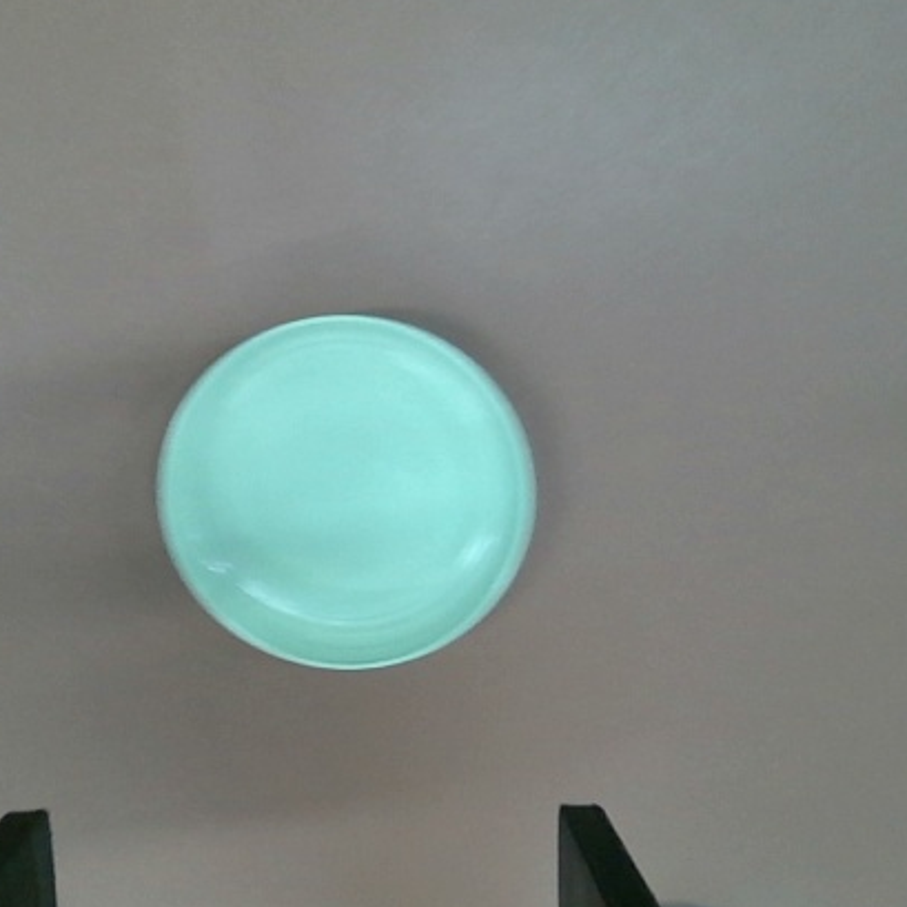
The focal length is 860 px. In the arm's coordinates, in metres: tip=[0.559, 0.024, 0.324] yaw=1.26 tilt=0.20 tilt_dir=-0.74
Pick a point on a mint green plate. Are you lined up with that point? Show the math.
Mint green plate: pixel (349, 473)
Going straight down, the gripper lands at: (384, 449)
Offset right in the image ≈ -0.020 m
Offset up in the image ≈ -0.014 m
Image right, in the arm's axes = (cos(yaw), sin(yaw)) = (cos(1.26), sin(1.26)) = (0.306, 0.952)
Image up, in the arm's axes = (-sin(yaw), cos(yaw)) = (-0.952, 0.306)
Move = offset right · image right + offset up · image up = -0.020 · (0.306, 0.952) + (-0.014) · (-0.952, 0.306) = (0.007, -0.023) m
New position = tip + move = (0.559, 0.024) + (0.007, -0.023) = (0.566, 0.001) m
Distance to move = √(0.007² + (-0.023)²) = 0.024 m
Lined up (within 0.02 m)? 0.024 ≥ 0.02, so no
